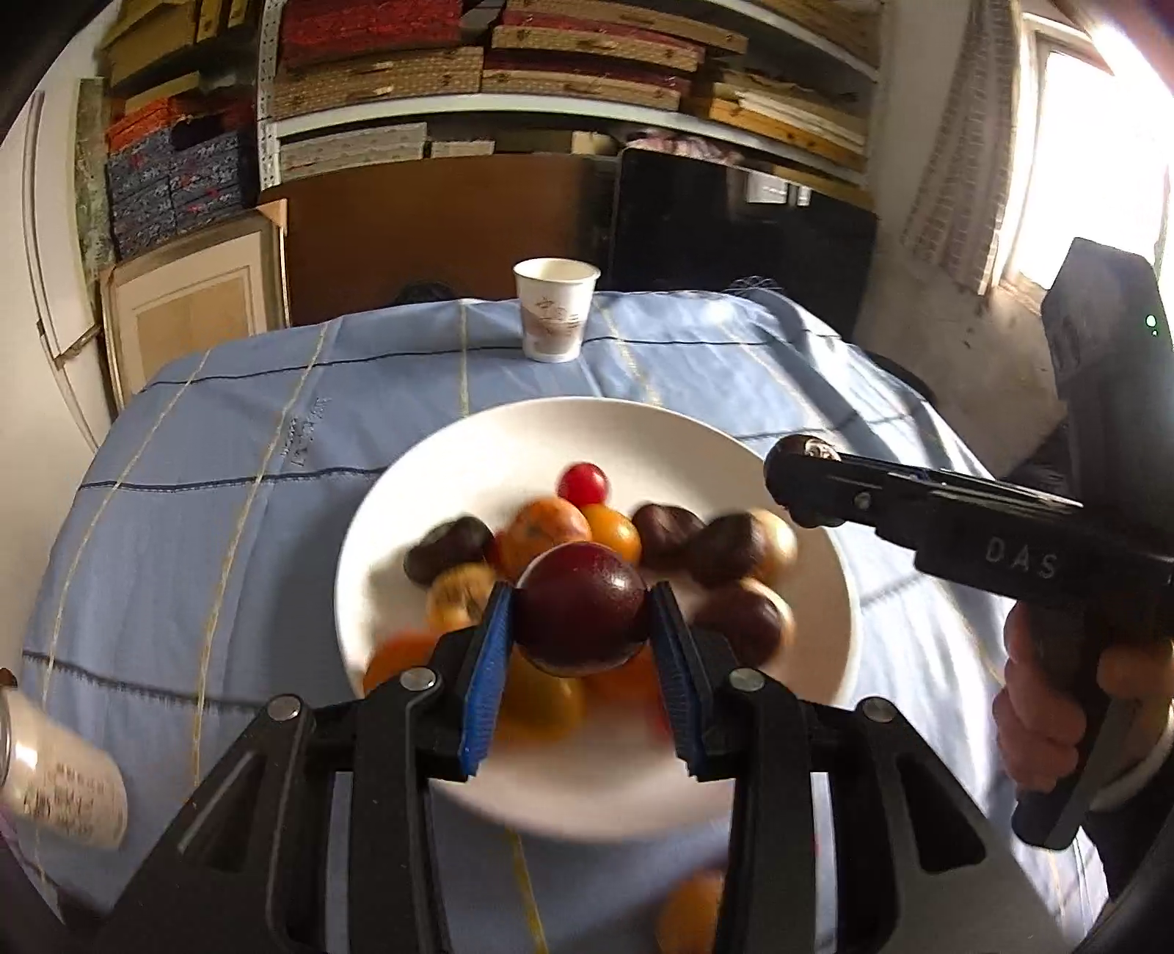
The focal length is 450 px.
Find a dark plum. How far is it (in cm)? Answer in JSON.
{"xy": [582, 618], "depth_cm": 10.7}
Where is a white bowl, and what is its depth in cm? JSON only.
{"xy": [470, 455], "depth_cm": 26.5}
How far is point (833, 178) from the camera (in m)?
1.133
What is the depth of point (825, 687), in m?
0.166
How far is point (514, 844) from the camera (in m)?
0.137
